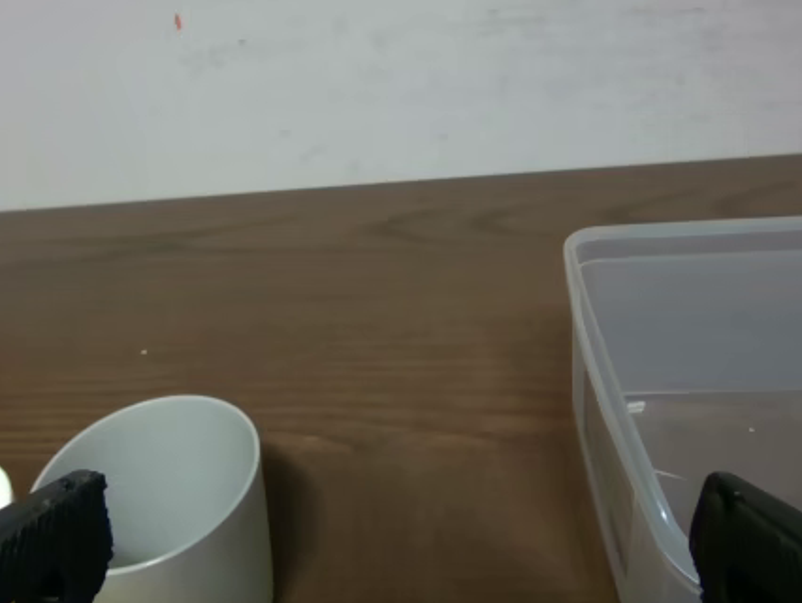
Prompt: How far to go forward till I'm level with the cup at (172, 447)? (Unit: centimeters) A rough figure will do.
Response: 12 centimeters from the fingertips.

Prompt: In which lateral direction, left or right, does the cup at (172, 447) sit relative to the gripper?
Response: Going by the photo, left.

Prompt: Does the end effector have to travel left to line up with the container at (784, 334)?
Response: no

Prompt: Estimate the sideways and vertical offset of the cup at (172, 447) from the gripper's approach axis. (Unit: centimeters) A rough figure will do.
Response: It's 9 centimeters left and 9 centimeters down.

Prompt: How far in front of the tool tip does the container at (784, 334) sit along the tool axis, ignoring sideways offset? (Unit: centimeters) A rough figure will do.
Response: Around 19 centimeters to go.

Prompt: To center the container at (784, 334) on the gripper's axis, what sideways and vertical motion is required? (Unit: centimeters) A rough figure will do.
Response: You'd move 20 centimeters right and 8 centimeters down.

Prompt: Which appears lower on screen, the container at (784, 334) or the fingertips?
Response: The fingertips are lower in the photo.

